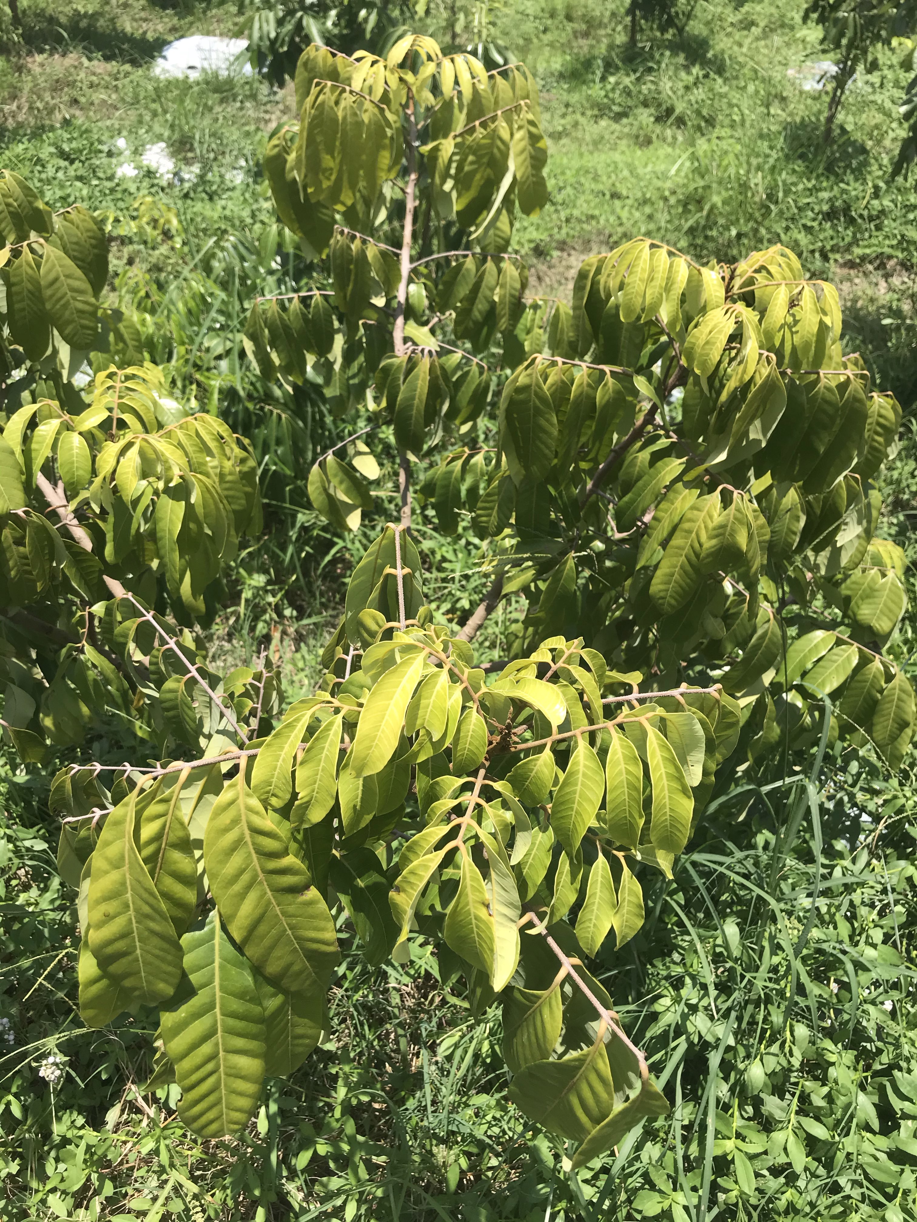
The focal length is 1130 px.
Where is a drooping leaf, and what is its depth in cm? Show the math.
Position in the image: (131, 914)
Edges: (109, 814), (150, 1005)
Apparent size = √((150 − 109)² + (1005 − 814)²) = 195 px
True size ≈ 16.8 cm
Distance = focal length × true size / apparent size = 1130 × 16.8 / 195 = 97.4 cm
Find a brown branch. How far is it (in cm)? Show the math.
Position in the image: (407, 230)
Edges: (398, 355), (412, 95)
Apparent size = √((412 − 398)² + (355 − 95)²) = 260 px
True size ≈ 40.2 cm
Distance = focal length × true size / apparent size = 1130 × 40.2 / 260 = 174.7 cm
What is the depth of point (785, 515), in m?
1.364
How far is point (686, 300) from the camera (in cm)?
129.5
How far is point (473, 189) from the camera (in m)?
1.578
